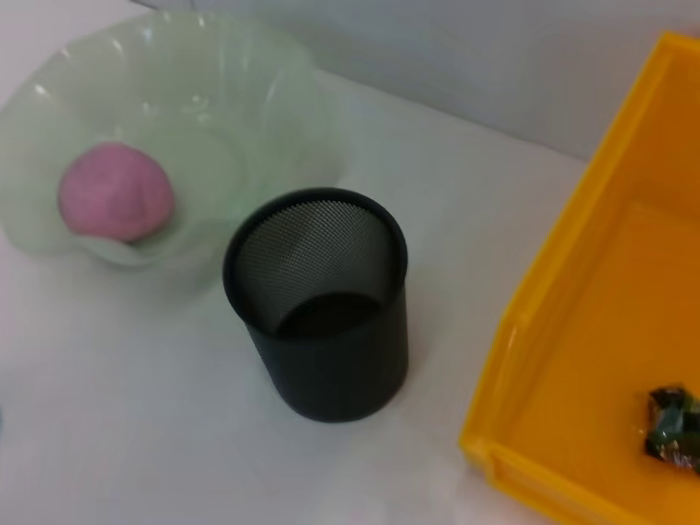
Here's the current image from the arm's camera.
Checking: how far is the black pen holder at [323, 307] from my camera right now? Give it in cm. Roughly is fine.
39 centimetres.
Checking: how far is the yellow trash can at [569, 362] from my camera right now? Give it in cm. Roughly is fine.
36 centimetres.
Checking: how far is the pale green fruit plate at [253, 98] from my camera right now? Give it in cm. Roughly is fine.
47 centimetres.
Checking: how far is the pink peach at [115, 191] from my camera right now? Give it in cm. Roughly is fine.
39 centimetres.
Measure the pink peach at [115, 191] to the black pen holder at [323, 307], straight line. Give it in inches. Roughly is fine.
5 inches.
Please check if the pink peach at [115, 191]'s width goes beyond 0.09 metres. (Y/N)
N.
